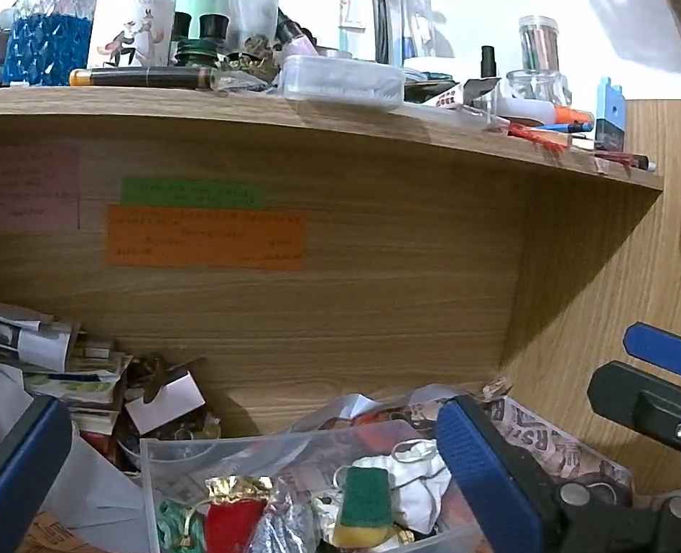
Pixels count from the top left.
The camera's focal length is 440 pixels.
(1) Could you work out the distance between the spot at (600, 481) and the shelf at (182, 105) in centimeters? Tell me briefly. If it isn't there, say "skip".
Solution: Roughly 54.9 cm in a straight line.
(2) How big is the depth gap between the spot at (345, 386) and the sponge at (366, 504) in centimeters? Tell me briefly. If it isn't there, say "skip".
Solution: Approximately 25.2 cm.
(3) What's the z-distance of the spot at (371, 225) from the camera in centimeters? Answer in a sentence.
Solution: The spot at (371, 225) sits about 48.8 cm away.
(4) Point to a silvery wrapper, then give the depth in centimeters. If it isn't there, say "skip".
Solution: (280, 536), 26.8 cm
